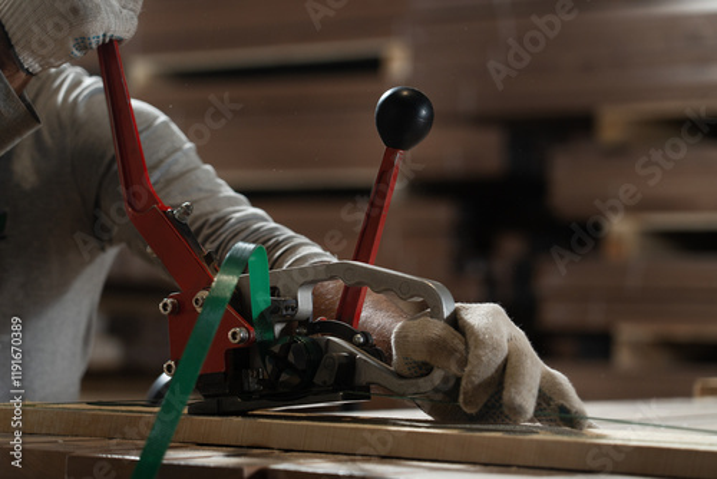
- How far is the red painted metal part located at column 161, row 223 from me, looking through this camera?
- about 1.26 m
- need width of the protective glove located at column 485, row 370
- about 0.09 m
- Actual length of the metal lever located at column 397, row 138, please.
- about 0.22 m
